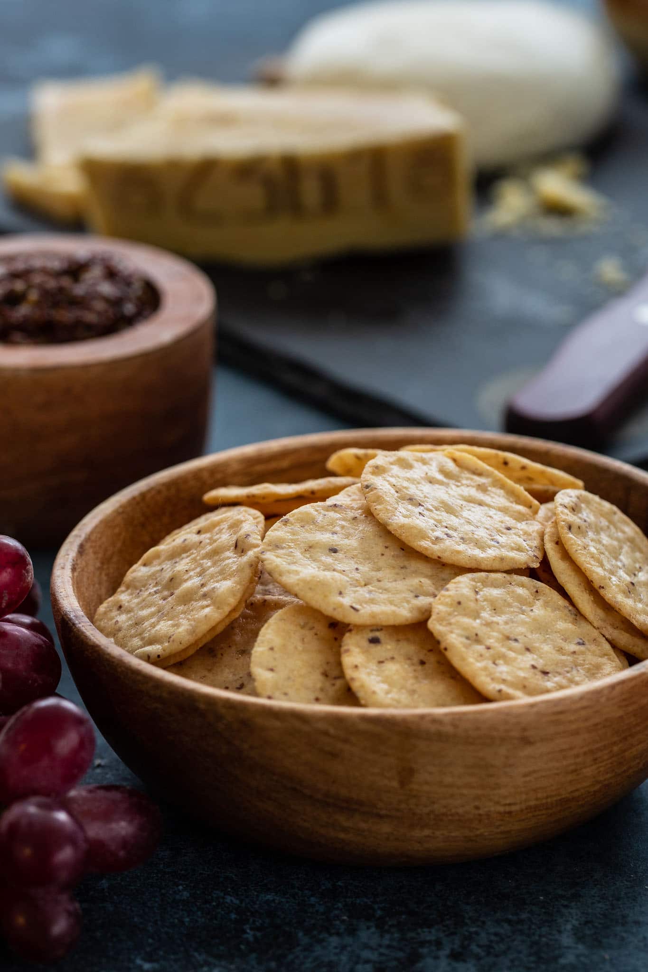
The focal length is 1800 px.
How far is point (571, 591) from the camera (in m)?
0.391
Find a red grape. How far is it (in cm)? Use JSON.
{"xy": [116, 825], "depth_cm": 36.8}
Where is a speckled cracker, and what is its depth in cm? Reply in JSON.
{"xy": [351, 564], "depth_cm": 38.7}
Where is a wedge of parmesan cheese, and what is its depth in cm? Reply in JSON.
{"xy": [282, 173], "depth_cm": 66.5}
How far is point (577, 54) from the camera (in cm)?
78.6
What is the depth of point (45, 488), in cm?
50.3
